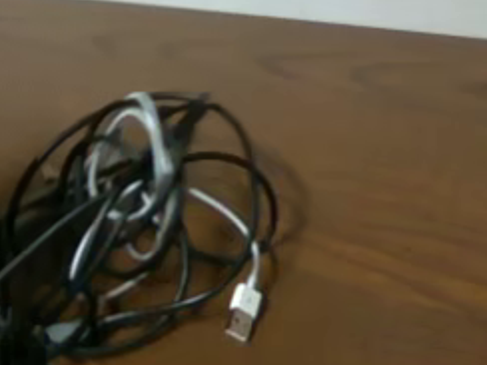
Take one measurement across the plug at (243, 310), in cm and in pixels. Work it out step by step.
Real span ~ 2.9 cm
Edges: (234, 338), (252, 285)
Span in pixels = sqrt((252 - 234)**2 + (338 - 285)**2) = 56 px
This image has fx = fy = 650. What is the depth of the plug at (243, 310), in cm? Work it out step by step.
Depth = focal length * real span / span in pixels = 650 * 2.9 / 56 = 33.7 cm
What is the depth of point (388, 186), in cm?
41.9
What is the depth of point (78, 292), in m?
0.322
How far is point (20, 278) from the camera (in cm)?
34.8
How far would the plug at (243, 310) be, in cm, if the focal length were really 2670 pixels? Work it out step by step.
Depth = focal length * real span / span in pixels = 2670 * 2.9 / 56 = 138.3 cm
